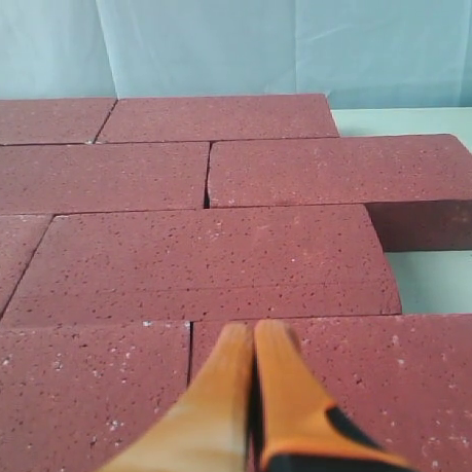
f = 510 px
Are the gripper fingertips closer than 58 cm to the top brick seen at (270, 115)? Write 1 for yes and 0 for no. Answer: 1
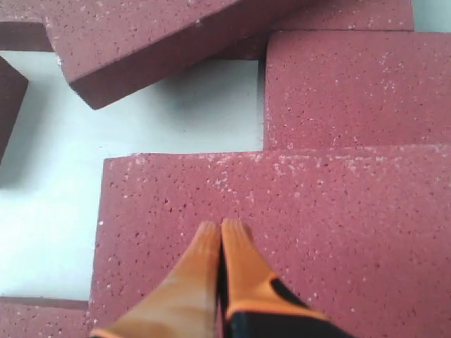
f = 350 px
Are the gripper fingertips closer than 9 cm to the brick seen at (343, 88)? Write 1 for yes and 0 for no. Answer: 0
